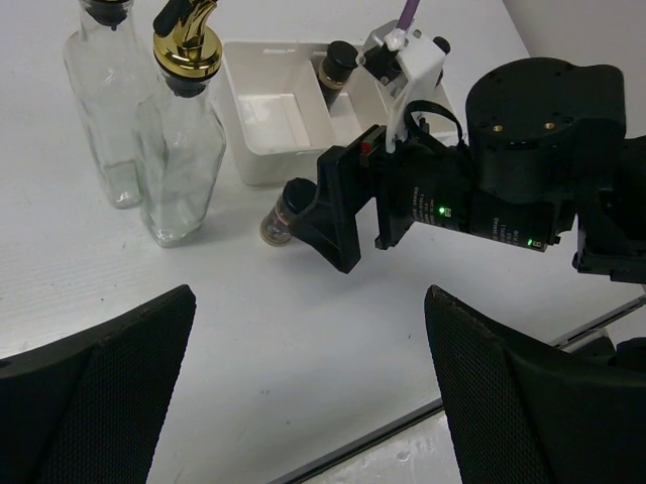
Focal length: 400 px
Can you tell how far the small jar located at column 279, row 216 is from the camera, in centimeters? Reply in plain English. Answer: The camera sees the small jar located at column 279, row 216 at a depth of 40.5 cm.
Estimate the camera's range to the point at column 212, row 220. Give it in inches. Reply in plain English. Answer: From the lens, the point at column 212, row 220 is about 17.7 in away.
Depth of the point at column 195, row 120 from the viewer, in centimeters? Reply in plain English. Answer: The point at column 195, row 120 appears at a camera distance of 24.9 cm.
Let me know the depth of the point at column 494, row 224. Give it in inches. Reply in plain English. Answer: The point at column 494, row 224 sits 10.1 in from the camera.
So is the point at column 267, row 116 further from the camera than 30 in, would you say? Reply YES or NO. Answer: NO
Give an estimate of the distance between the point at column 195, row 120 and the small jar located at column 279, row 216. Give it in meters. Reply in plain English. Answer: distance from the point at column 195, row 120 to the small jar located at column 279, row 216 is roughly 0.168 m
